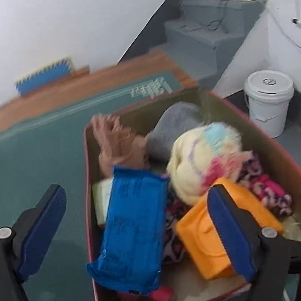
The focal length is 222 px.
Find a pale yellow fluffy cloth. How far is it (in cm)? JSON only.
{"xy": [198, 156], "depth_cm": 16.2}
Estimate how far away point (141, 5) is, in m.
1.787
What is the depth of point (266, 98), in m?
1.066
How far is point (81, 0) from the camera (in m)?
1.653
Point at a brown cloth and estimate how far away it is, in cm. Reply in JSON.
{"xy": [119, 146], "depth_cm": 21.6}
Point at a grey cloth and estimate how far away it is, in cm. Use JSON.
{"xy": [173, 124], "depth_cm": 24.4}
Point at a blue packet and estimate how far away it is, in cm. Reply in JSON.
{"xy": [133, 229], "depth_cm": 14.2}
